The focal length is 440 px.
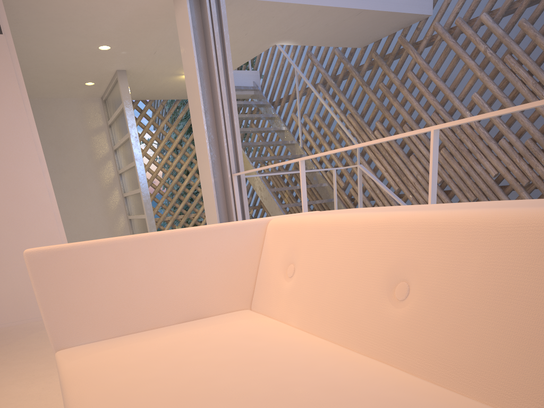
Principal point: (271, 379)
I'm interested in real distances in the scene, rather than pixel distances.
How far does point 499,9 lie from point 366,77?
3220 millimetres

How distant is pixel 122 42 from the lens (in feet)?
7.19

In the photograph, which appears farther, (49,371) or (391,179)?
(391,179)

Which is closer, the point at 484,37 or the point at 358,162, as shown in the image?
the point at 484,37

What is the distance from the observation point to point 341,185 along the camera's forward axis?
3.11m

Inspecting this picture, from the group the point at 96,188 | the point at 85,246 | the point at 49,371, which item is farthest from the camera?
the point at 96,188

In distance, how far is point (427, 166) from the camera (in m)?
2.52

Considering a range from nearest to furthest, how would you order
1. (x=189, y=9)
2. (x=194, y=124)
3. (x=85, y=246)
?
(x=85, y=246) < (x=189, y=9) < (x=194, y=124)

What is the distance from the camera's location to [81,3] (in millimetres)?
1747

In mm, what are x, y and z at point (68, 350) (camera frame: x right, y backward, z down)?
(-298, -640, -42)

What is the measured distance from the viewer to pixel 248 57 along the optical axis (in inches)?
104

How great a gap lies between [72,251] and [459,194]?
7.78 feet

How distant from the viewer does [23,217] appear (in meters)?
1.70

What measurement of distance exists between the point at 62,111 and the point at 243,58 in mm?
1399

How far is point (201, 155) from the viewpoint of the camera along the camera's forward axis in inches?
74.8

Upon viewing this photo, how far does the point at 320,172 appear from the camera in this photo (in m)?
3.23

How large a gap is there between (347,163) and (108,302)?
2.91m

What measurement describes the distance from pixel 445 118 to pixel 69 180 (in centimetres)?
261

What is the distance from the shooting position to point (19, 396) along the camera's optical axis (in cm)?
106

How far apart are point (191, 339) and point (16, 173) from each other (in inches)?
60.2

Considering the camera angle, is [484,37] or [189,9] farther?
[484,37]

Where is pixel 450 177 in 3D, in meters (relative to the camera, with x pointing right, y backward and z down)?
(1.00, -2.44, -1.13)

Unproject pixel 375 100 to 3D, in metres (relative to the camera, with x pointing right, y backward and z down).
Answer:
(0.63, -2.68, -1.71)
